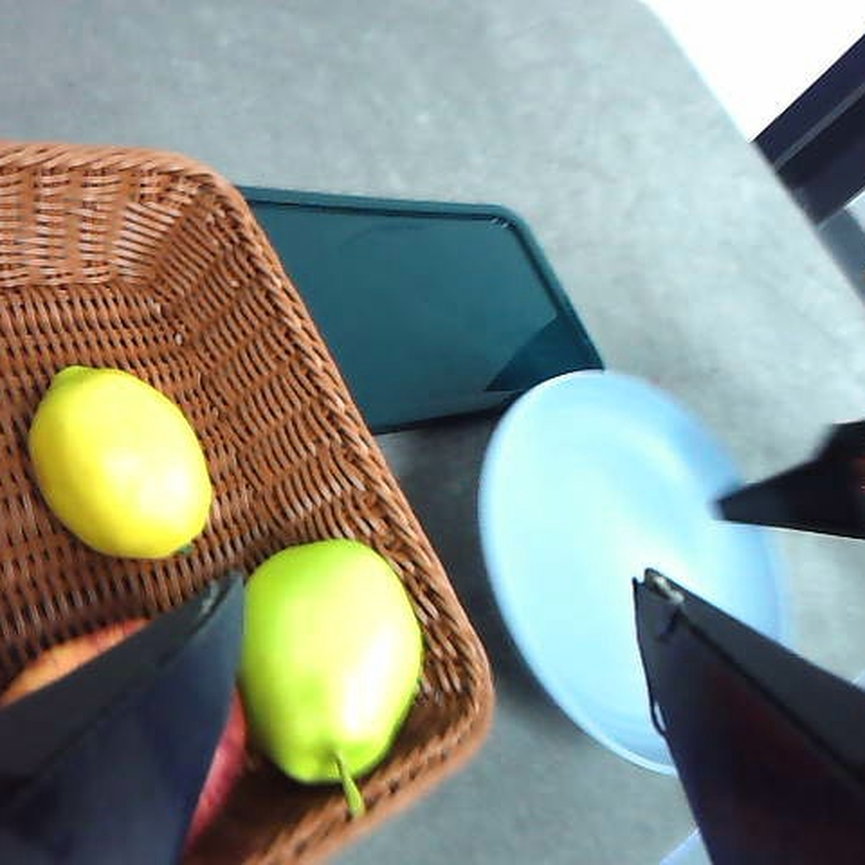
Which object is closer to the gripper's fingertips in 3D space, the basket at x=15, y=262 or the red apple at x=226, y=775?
the red apple
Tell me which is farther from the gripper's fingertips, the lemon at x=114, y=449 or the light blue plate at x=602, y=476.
the light blue plate
